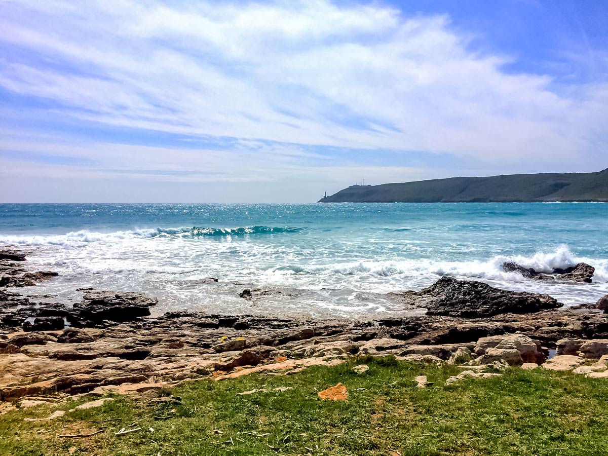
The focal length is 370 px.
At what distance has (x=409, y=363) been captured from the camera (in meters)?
8.76

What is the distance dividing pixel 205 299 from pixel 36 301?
7699 millimetres

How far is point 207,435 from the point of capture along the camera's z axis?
5727 millimetres

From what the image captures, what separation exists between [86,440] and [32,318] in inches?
473

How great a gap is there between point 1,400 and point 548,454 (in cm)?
933

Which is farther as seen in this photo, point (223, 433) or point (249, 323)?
point (249, 323)

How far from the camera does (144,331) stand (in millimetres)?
13266

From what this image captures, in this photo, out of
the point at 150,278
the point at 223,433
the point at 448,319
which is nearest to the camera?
the point at 223,433

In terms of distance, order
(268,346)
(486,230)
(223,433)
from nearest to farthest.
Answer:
(223,433) < (268,346) < (486,230)

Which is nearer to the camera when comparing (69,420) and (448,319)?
(69,420)

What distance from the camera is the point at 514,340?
31.9ft

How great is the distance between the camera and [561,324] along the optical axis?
1255 centimetres

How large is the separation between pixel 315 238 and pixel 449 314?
2797 centimetres

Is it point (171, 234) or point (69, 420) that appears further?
point (171, 234)

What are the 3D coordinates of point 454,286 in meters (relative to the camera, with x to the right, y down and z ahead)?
(7.05, 2.75, 17.45)

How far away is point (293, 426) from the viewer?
6008mm

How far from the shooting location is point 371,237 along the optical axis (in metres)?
43.3

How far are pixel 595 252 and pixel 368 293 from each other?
78.2 ft

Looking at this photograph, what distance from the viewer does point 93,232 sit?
52.0 metres

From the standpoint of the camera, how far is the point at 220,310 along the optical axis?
54.4 feet

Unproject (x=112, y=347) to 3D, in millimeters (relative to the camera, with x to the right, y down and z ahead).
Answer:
(-5514, 3455, 10719)

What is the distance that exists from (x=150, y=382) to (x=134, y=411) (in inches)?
70.6

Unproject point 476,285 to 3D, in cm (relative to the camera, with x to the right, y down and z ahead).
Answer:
(787, 260, 1695)
